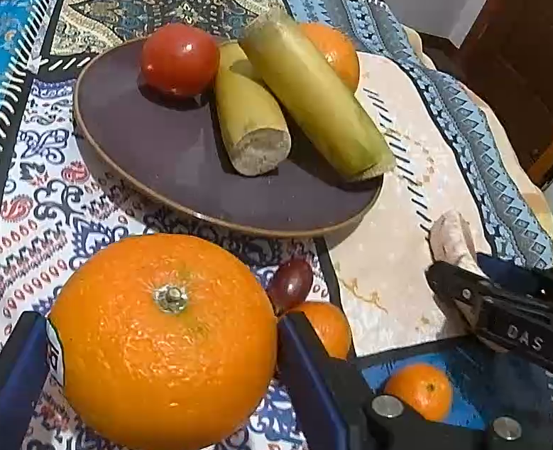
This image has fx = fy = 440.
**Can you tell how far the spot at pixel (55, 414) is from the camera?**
In this image, the depth of the spot at pixel (55, 414) is roughly 5.6 inches.

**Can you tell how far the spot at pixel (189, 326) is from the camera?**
In this image, the depth of the spot at pixel (189, 326) is roughly 3.8 inches.

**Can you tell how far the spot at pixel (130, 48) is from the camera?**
In this image, the depth of the spot at pixel (130, 48) is roughly 10.7 inches.

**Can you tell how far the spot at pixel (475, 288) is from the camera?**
In this image, the depth of the spot at pixel (475, 288) is roughly 9.0 inches.

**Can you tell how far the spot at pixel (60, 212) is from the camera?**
In this image, the depth of the spot at pixel (60, 212) is roughly 7.4 inches.

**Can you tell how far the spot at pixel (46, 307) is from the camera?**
In this image, the depth of the spot at pixel (46, 307) is roughly 6.3 inches.

